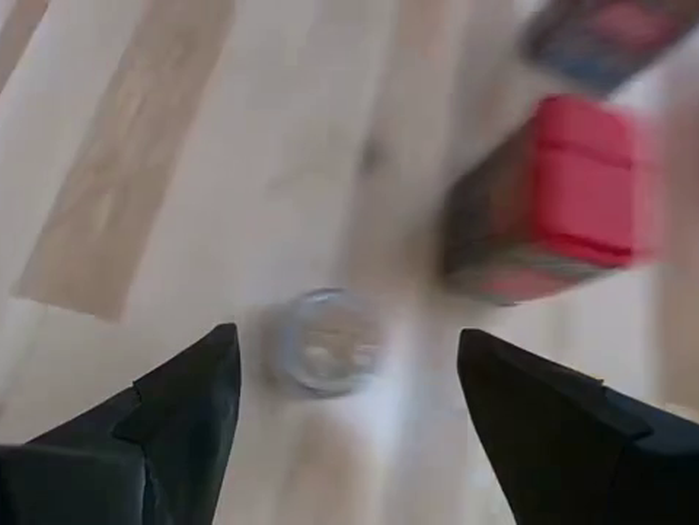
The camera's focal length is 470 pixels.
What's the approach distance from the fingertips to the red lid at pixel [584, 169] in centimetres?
8.0 centimeters
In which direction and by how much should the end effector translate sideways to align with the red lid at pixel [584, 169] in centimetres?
9.1 centimeters to the right
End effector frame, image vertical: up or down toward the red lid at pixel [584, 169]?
up
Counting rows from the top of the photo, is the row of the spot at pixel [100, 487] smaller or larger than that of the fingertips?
larger
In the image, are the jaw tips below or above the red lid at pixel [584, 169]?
below
